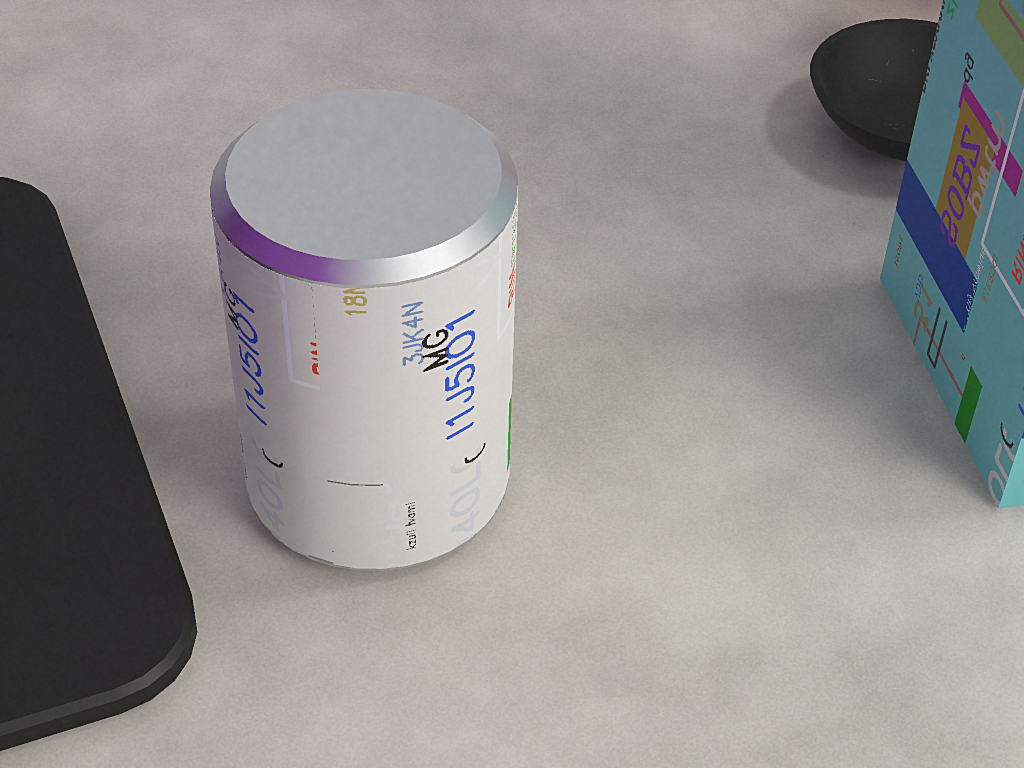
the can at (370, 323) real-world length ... 13 cm
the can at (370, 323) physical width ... 7 cm
